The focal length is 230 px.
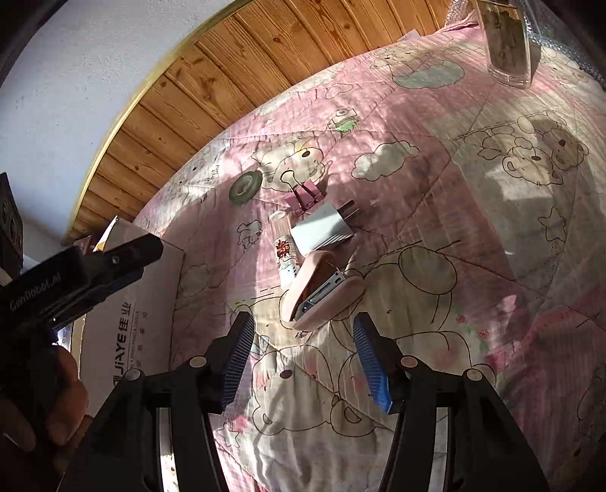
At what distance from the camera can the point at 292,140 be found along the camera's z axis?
0.282 meters

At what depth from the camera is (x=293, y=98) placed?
1.144 feet

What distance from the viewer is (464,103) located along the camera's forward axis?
0.549 feet

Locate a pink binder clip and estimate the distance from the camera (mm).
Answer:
(305, 195), 218 mm

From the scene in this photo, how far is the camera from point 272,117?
0.355 meters

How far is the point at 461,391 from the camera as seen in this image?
5.8 cm

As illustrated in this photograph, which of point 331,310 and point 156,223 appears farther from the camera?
point 156,223

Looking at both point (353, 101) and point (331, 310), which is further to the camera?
point (353, 101)

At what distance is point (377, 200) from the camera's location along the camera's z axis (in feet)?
0.602

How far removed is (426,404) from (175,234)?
0.415 meters

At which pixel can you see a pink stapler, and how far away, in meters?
(322, 293), 0.156 meters

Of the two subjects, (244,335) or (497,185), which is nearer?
(244,335)

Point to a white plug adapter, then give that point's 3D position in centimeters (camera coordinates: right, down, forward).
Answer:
(322, 229), at (1.5, -2.1, 17.8)

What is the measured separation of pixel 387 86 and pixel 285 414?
0.387 m

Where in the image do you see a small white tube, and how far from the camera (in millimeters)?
(284, 252), 203 millimeters

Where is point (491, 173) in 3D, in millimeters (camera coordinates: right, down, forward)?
(152, -68, 134)

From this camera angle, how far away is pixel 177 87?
1.104 ft

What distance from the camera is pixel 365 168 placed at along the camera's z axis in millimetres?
203

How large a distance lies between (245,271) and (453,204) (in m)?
0.198

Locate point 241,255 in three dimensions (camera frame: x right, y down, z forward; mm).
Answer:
(-66, -2, 244)

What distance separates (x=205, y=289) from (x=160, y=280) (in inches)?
2.94
